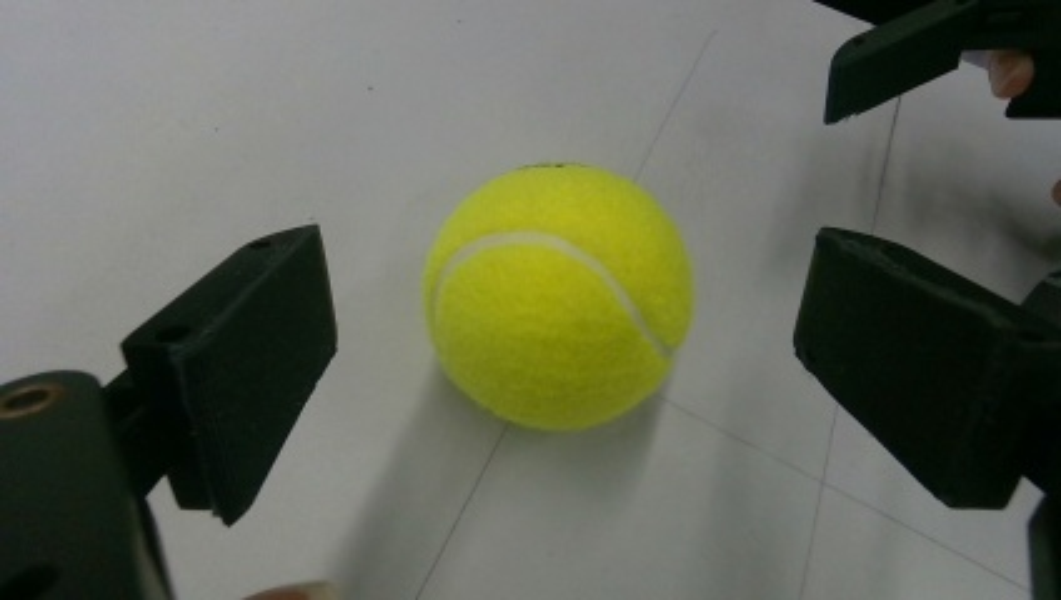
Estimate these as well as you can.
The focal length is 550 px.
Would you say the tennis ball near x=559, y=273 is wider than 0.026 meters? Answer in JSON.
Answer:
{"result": true}
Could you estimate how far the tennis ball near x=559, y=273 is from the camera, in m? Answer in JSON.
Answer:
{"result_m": 0.109}
